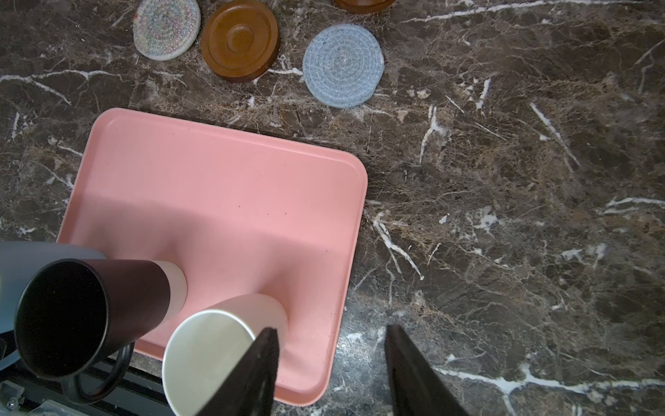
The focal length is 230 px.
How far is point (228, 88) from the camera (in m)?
0.319
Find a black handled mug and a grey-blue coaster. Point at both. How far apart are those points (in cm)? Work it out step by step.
Black handled mug: pixel (91, 305), depth ≈ 24.6 cm
Grey-blue coaster: pixel (343, 61), depth ≈ 29.9 cm
Gap across the image ≈ 38.3 cm
Depth gap = 29.9 - 24.6 = 5.3 cm
Total distance = √(gap across the image² + depth gap²) = √(38.3² + 5.3²) = 38.7 cm
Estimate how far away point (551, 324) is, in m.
0.245
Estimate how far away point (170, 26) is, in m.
0.333
